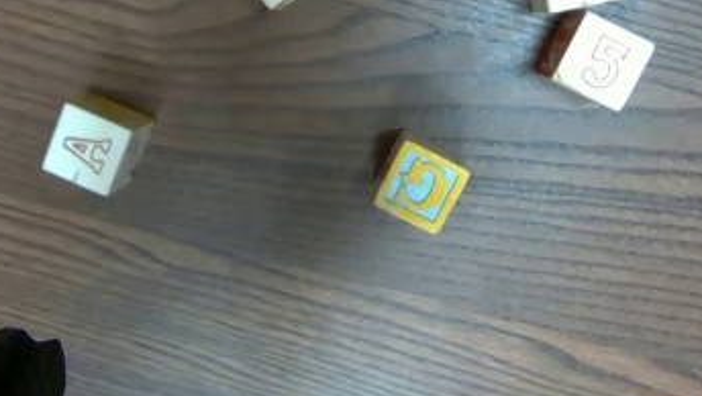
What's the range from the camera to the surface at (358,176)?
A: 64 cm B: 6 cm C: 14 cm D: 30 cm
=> D
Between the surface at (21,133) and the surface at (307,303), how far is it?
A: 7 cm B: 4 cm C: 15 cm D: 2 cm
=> C
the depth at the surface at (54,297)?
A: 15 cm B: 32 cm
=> B
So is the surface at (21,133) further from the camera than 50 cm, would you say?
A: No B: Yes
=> A
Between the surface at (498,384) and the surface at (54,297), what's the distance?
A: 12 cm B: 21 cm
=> B
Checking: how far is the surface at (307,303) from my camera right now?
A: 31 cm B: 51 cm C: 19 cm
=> A
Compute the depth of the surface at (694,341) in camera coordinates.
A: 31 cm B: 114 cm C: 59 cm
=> A
